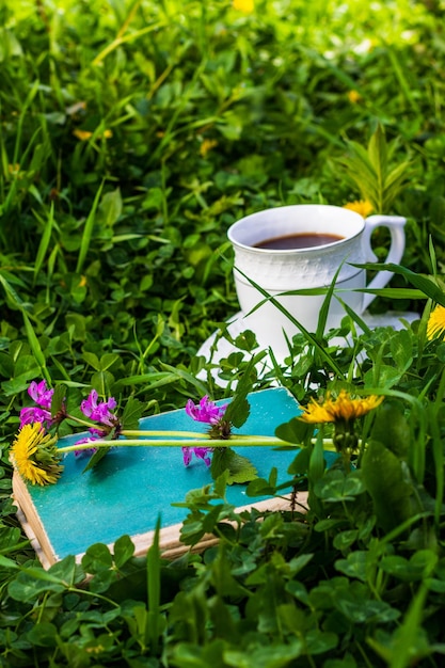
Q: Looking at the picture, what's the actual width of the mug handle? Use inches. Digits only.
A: 1.0
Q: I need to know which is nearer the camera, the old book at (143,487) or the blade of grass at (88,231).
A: old book
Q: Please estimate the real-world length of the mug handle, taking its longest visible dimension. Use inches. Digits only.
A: 2.5
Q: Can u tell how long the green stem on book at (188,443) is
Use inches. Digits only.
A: 5.6
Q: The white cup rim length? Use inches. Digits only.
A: 3.5
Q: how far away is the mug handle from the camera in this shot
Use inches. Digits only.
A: 36.5
